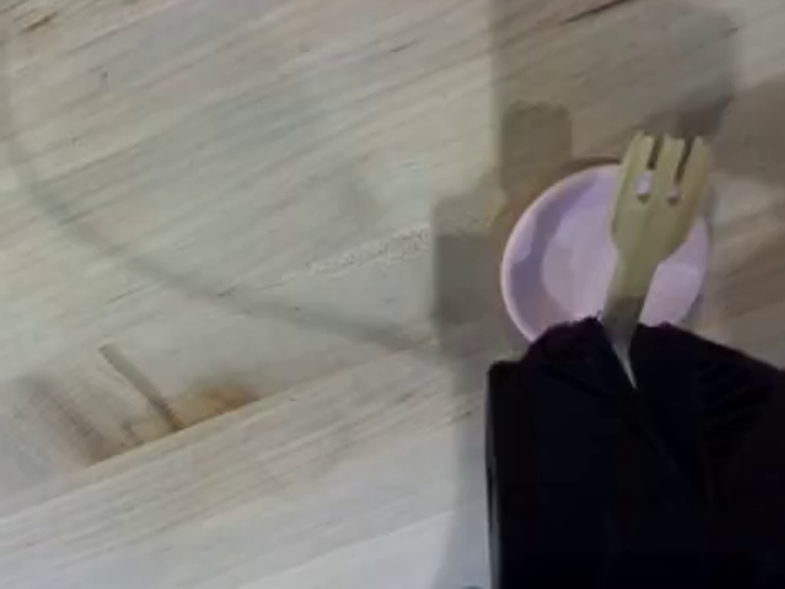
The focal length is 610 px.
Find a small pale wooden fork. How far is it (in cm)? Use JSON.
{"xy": [651, 212], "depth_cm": 18.6}
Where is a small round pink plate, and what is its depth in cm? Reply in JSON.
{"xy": [571, 260], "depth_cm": 23.3}
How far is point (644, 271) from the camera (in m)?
0.194
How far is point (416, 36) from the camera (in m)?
0.196
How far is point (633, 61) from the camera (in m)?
0.208
